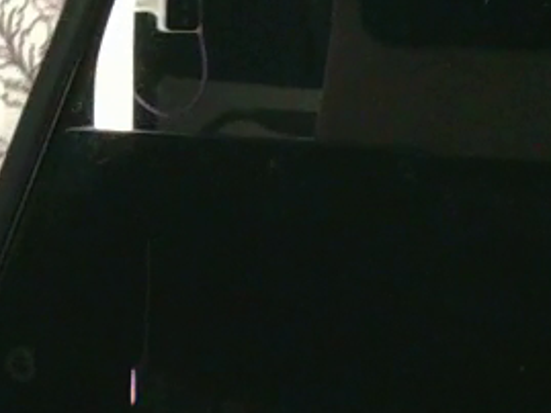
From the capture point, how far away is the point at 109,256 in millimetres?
93

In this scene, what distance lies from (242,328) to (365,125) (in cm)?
2.5

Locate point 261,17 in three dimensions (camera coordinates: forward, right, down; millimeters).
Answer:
(83, -1, -18)

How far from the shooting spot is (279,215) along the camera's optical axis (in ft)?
0.291

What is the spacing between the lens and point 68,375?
97 millimetres

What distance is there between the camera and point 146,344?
95 millimetres

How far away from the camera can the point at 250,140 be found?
8.7 centimetres

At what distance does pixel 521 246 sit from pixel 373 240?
1.4 centimetres

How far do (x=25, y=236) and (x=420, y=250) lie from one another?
41 mm

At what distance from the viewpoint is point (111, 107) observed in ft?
0.289

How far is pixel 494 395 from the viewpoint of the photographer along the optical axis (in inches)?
3.59

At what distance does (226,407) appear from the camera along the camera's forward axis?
9.6 cm

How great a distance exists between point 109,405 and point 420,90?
48 mm

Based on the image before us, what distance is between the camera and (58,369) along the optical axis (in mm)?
97

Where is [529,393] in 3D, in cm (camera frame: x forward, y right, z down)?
(9.1, 2.6, 1.9)

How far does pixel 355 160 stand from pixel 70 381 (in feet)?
0.131

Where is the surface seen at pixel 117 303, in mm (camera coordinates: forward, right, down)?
(94, -17, 10)
